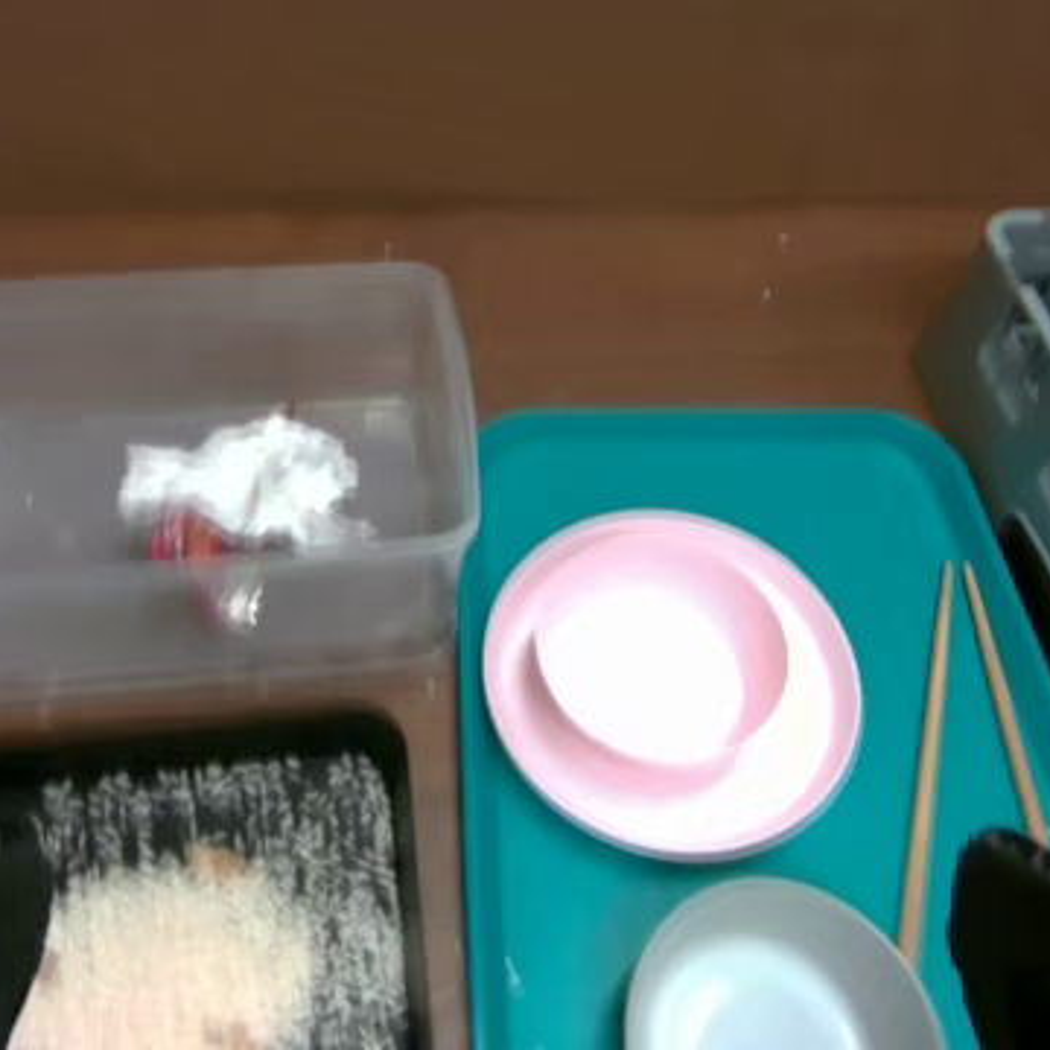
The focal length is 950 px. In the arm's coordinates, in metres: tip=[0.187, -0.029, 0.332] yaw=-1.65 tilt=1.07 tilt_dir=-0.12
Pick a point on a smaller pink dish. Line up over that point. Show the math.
Smaller pink dish: pixel (660, 640)
Where the gripper would land: below the picture
Gap right in the picture ≈ 0.106 m
Gap up in the picture ≈ 0.206 m
Picture right, in the arm's axes = (cos(yaw), sin(yaw)) = (cos(-1.65), sin(-1.65)) = (-0.079, -0.997)
Picture up, in the arm's axes = (-sin(yaw), cos(yaw)) = (0.997, -0.079)
Move = gap right × picture right + gap up × picture up = 0.106 × (-0.079, -0.997) + 0.206 × (0.997, -0.079) = (0.197, -0.122) m
New position = tip + move = (0.187, -0.029) + (0.197, -0.122) = (0.384, -0.151) m
Length of the move = √(0.197² + (-0.122)²) = 0.232 m
Already lined up (within 0.02 m)? 0.232 ≥ 0.02, so no
